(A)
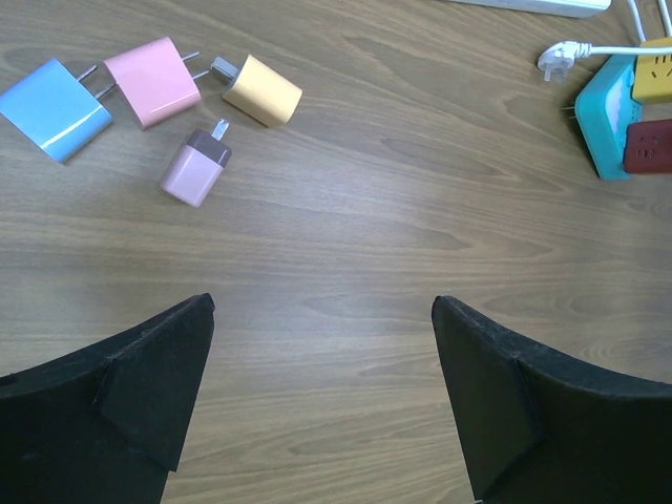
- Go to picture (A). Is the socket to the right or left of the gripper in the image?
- right
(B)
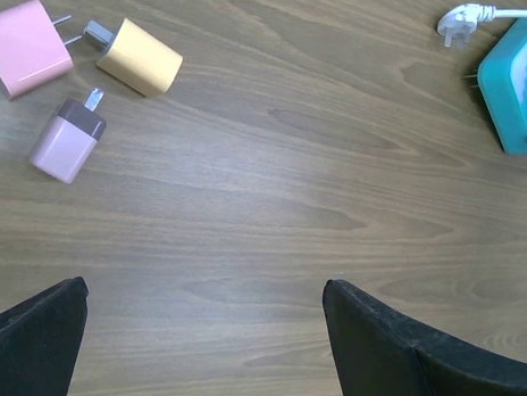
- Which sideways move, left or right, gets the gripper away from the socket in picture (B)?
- left
